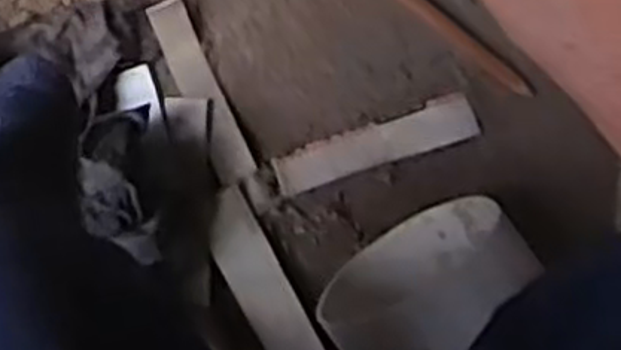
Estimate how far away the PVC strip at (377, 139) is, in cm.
78.2
